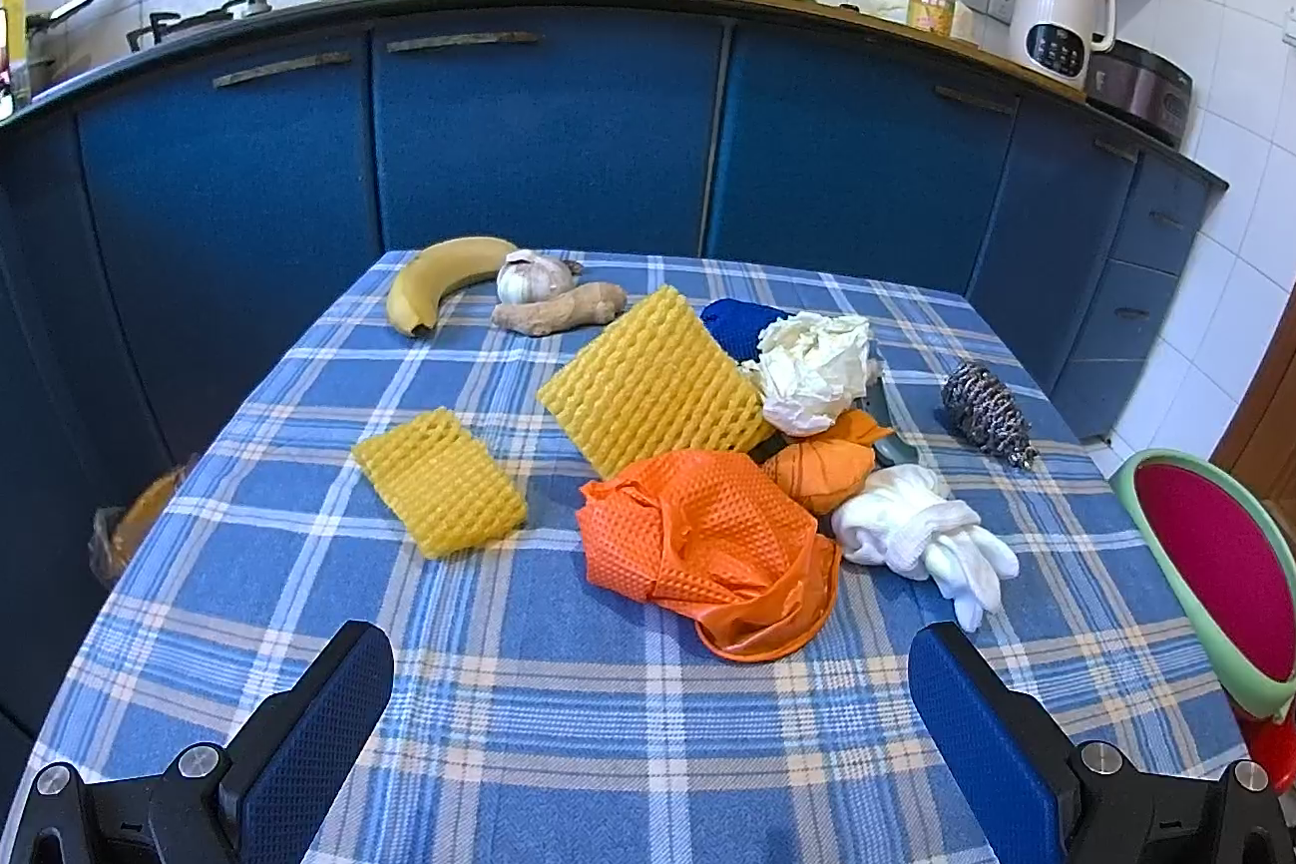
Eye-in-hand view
In the camera's frame, with x right, y down, z forward, what is the (x, y, z) position of the white glove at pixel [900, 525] in inches?
=> (4.0, 1.3, 9.6)
What are the coordinates, in inches, of the white tissue wad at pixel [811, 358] in a camera-centered frame with axes x right, y down, z forward?
=> (2.7, -1.5, 10.4)
Using a camera-centered coordinate system with x right, y down, z forward, where is the banana, in inches?
=> (-5.7, -5.7, 17.4)
